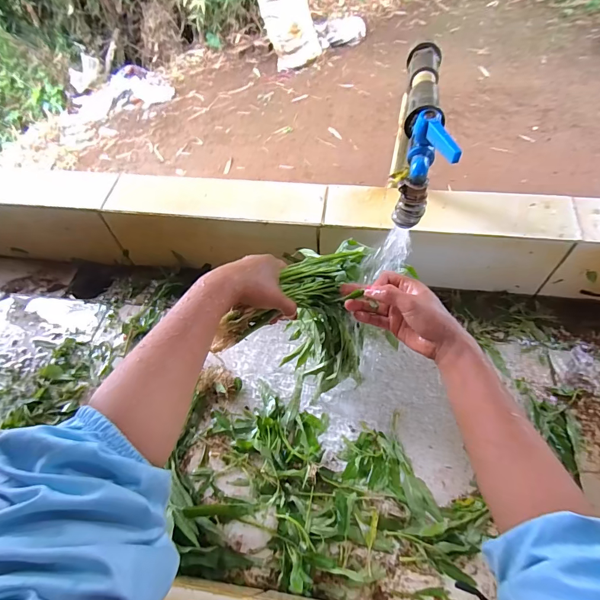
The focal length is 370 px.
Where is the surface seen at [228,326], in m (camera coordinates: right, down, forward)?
(-0.080, 0.030, 0.412)

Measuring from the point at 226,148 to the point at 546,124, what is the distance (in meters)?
1.910

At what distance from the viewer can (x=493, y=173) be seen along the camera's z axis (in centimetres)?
209.9

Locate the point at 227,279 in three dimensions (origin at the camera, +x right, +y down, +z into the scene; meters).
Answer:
(-0.070, -0.018, 0.355)

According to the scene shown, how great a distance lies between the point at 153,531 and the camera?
0.236m

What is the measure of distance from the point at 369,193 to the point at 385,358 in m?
0.280

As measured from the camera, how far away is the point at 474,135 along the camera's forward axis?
2.150 metres

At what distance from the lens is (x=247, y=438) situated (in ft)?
1.769

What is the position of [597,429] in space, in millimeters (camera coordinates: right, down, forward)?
(432, 189, 532)

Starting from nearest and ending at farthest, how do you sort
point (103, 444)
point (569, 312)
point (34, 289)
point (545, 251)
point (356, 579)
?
1. point (103, 444)
2. point (356, 579)
3. point (545, 251)
4. point (569, 312)
5. point (34, 289)

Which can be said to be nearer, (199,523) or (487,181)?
(199,523)

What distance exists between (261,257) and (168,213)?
0.318 meters

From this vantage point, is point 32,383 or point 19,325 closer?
point 32,383

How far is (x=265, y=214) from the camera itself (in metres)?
0.627

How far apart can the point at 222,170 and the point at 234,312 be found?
2089mm

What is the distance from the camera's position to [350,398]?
1.909 ft

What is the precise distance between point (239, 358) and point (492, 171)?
205.6cm

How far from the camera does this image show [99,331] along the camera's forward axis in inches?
26.46

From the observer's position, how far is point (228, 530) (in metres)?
0.478

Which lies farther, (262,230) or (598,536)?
(262,230)

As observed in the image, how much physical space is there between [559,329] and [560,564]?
473 millimetres

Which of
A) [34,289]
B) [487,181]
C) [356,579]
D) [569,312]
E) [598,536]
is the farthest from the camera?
[487,181]

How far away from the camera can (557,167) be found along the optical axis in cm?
205.2
